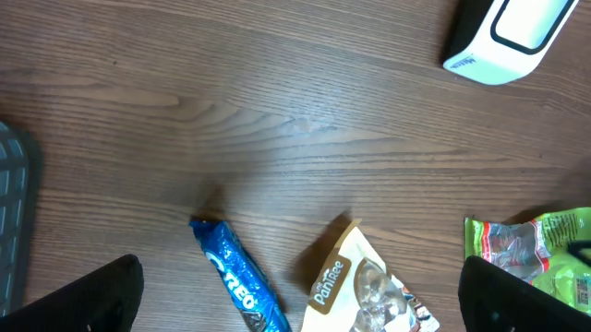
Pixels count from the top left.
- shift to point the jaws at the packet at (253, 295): left: 5 cm, down: 21 cm
